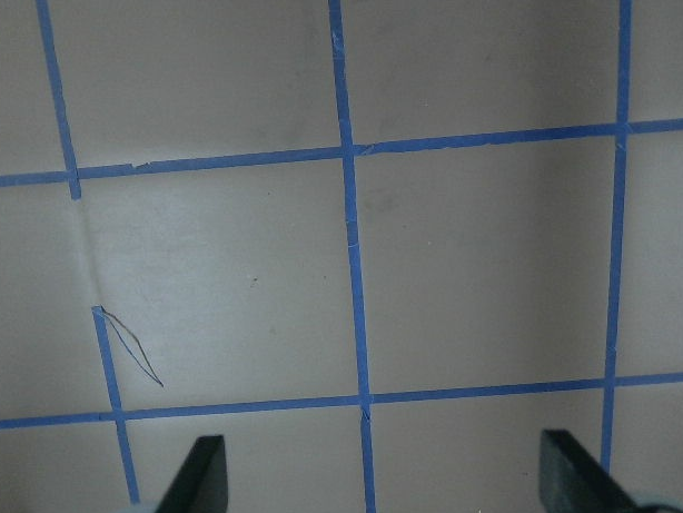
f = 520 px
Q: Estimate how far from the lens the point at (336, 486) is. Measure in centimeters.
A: ~53.3 centimeters.
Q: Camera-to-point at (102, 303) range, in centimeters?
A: ~48.9 centimeters.
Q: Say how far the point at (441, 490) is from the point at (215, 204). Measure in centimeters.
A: ~36.6 centimeters.
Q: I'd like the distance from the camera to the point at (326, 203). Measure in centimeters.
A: ~46.5 centimeters.
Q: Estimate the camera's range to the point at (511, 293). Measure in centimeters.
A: ~48.2 centimeters.
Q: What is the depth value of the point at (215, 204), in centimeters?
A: ~46.6 centimeters.
